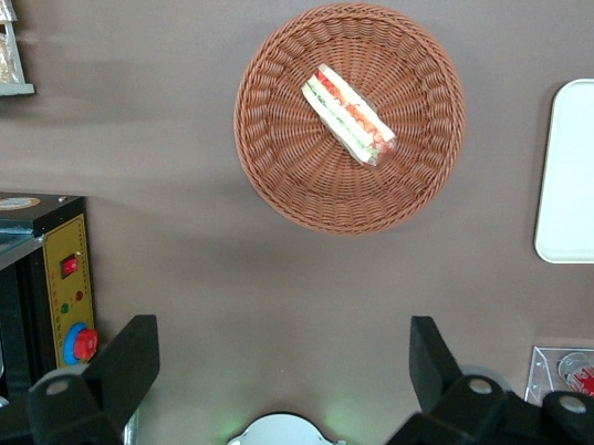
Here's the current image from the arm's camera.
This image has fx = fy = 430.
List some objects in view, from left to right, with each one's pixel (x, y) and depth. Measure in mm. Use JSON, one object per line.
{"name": "brown wicker basket", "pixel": [287, 154], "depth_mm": 594}
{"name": "wrapped bread", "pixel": [347, 115], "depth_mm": 497}

